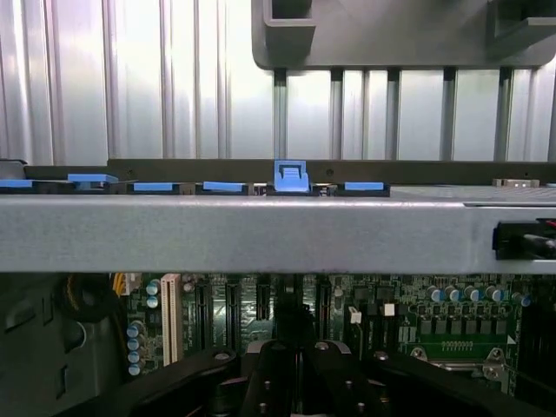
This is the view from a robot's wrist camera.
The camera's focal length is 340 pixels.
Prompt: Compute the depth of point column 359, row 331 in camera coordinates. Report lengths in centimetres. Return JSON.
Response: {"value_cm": 22.6}

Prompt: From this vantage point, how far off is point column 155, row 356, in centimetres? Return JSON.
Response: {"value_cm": 23.6}

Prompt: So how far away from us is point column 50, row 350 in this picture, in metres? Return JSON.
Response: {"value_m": 0.169}

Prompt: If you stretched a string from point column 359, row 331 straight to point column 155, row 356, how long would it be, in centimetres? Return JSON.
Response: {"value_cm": 14.1}

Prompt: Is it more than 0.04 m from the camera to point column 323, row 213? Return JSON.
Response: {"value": true}

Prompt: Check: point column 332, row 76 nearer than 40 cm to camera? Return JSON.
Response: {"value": true}

